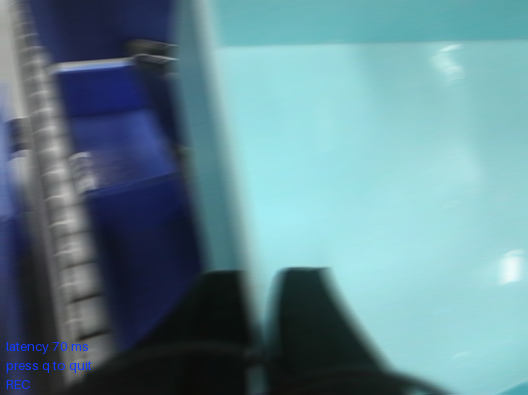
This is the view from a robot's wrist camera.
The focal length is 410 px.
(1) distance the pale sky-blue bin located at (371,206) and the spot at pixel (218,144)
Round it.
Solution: Straight line: 5 in.
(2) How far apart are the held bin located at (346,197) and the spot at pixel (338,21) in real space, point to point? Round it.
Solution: Approximately 4 in.
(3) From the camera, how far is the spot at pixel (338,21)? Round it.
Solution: Maybe 9 in.
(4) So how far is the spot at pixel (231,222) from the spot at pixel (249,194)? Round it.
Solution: Close to 3 in.
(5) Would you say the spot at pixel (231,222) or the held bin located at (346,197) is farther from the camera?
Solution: The held bin located at (346,197).
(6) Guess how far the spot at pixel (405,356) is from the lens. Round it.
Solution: It's 8 in away.
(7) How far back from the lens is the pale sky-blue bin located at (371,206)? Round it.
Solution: Depth: 9 in.
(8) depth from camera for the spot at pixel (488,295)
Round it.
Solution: It's roughly 9 in from the lens.
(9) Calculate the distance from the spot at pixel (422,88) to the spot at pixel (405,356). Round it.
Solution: I'd say 6 in.
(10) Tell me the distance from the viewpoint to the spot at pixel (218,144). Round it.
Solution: Depth: 5 in.
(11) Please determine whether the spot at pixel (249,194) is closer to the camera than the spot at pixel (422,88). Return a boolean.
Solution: true
